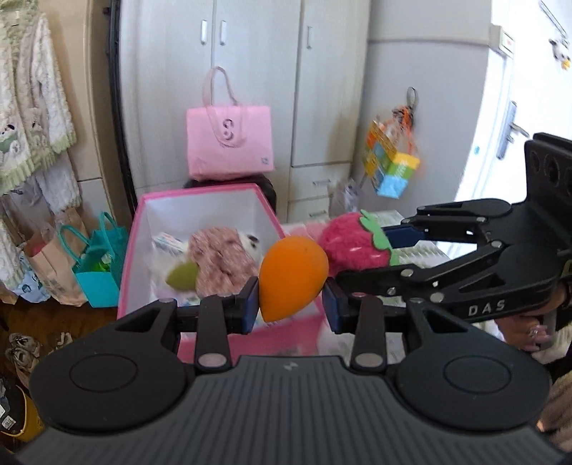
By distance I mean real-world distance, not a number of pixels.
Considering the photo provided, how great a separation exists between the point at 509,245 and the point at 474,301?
6.5 centimetres

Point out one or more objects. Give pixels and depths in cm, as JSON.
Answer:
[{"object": "open pink box", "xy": [200, 193], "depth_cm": 43.3}, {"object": "pink tote bag", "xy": [229, 143], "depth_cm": 91.7}, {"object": "orange egg-shaped soft toy", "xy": [291, 277], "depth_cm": 13.6}]

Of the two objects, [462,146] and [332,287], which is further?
[462,146]

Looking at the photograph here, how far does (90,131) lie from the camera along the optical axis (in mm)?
842

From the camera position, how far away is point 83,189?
0.95 m

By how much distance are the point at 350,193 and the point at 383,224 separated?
2.459 feet

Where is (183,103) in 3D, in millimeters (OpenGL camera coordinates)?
(-395, 437, -876)

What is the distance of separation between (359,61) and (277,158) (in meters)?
0.61

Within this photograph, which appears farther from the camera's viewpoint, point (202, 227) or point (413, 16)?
point (413, 16)

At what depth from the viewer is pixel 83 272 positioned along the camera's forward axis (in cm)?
76.6

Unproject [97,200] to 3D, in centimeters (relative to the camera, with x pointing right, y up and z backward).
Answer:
(-89.2, 9.4, -100.7)

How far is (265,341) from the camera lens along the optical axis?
0.23 metres

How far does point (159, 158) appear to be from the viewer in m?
0.95

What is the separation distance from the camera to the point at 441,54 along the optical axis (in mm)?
684

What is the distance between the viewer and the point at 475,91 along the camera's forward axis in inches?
23.59

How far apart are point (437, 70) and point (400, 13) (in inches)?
13.97

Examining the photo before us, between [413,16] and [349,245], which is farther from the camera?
[413,16]

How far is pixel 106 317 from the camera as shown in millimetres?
966
